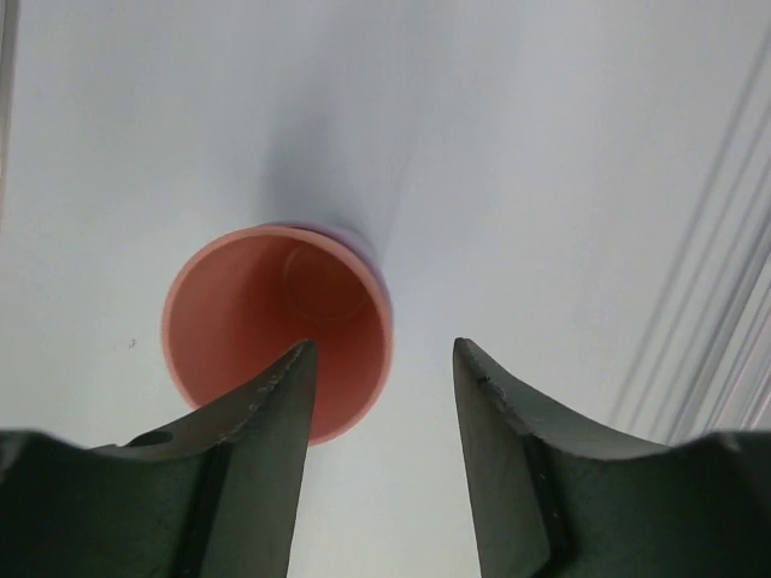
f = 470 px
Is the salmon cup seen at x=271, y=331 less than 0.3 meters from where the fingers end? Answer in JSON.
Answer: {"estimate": true}
